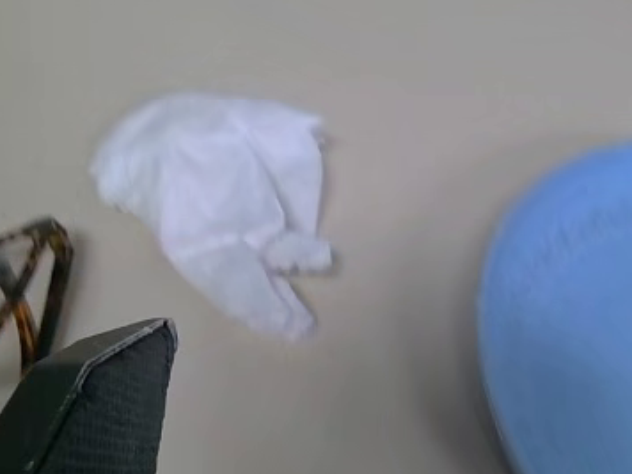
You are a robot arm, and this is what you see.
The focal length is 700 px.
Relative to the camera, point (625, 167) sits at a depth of 9.6 in.
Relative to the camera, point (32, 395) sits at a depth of 2.8 in.
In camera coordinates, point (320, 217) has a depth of 9.5 in.
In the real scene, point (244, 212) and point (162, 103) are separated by 1.9 in, point to point.
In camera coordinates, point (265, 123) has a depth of 9.7 in.
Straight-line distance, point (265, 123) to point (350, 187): 1.4 in.
